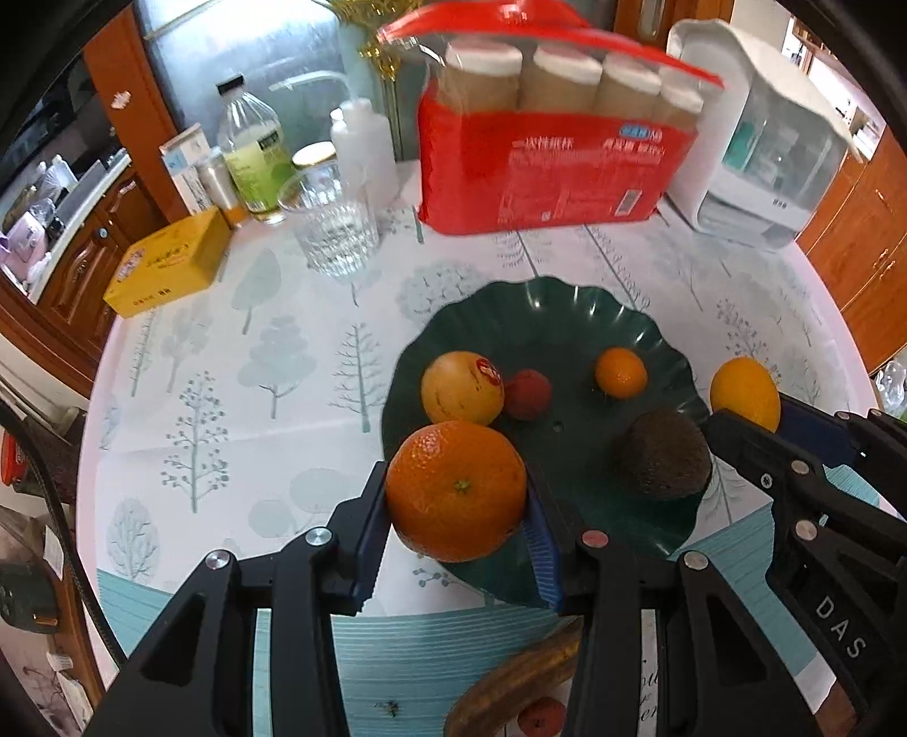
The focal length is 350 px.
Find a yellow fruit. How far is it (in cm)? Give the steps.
Location: (461, 385)
Endpoints: (420, 385), (503, 389)
Apparent size = √((503 − 420)² + (389 − 385)²) = 83 px
Actual size ≈ 5.0 cm
Distance from the camera = focal length × actual size ÷ apparent size = 350 × 5.0 ÷ 83 = 21.1 cm
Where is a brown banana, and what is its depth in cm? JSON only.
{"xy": [546, 664], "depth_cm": 14.8}
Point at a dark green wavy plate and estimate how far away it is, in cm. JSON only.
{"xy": [549, 326], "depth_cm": 26.5}
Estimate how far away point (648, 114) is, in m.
0.199
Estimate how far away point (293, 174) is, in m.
0.322
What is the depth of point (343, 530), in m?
0.080
